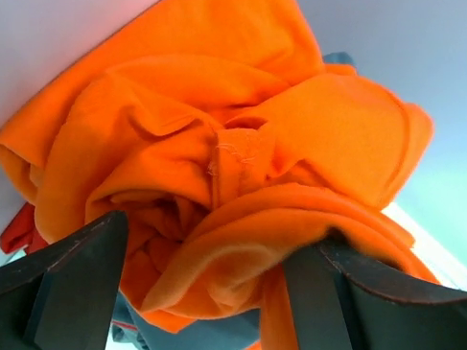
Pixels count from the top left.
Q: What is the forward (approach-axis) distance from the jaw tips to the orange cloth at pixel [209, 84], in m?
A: 0.053 m
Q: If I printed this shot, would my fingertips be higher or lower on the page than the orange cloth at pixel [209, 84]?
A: lower
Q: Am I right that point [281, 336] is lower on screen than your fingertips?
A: yes
